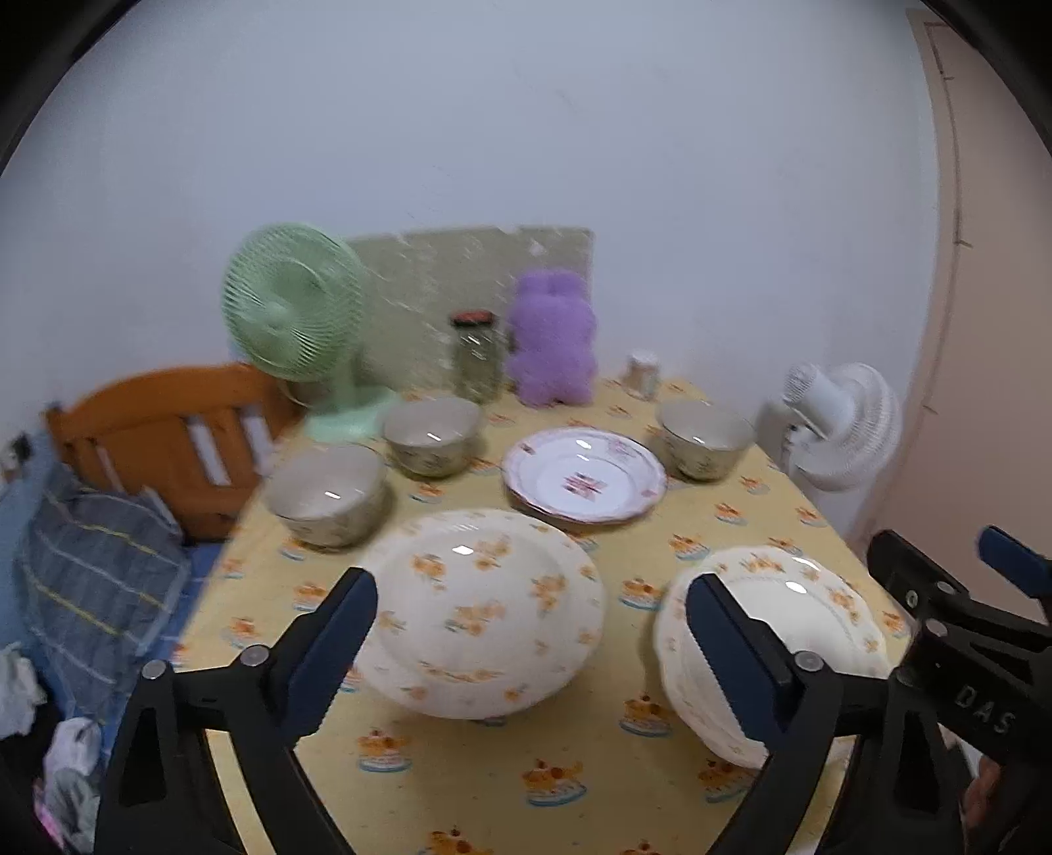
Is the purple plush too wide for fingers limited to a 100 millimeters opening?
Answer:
Yes.
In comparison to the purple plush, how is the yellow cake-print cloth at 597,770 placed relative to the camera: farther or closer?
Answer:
Closer.
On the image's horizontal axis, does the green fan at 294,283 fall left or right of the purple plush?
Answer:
Left.
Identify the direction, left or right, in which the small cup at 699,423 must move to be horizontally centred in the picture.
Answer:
Left.
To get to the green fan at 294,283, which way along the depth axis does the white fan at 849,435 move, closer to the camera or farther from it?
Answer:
Closer.
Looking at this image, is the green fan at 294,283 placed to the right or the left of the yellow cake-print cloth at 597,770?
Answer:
Left.
